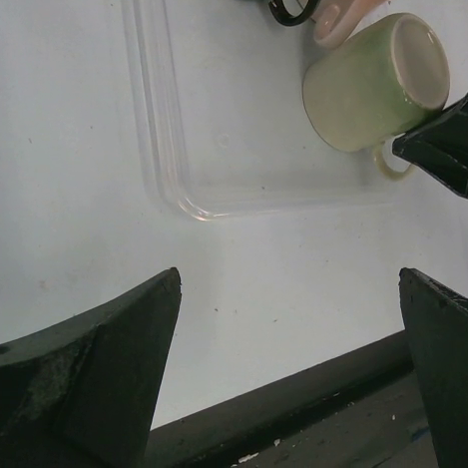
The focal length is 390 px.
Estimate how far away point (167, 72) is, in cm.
25.9
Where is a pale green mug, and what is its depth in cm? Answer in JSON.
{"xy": [368, 84], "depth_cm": 28.4}
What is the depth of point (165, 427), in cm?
24.0
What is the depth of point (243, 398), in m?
0.273
